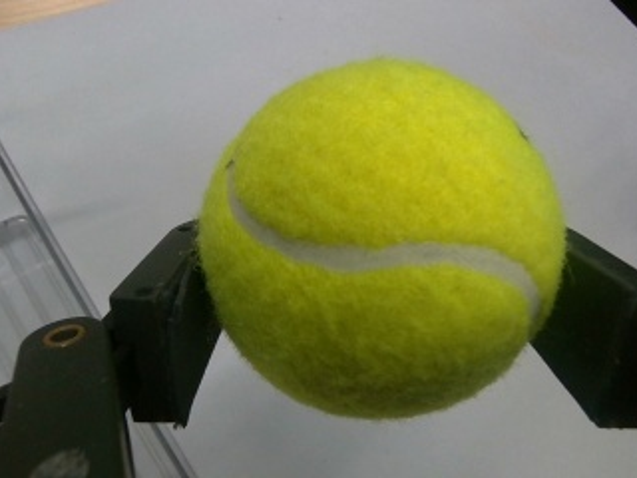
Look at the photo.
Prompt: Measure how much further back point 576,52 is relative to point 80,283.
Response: 193 mm

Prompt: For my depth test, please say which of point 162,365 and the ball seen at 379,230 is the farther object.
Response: point 162,365

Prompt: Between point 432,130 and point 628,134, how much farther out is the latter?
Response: 326 mm

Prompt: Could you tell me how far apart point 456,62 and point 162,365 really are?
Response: 347 mm

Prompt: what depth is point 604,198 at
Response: 335 mm

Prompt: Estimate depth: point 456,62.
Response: 345 mm

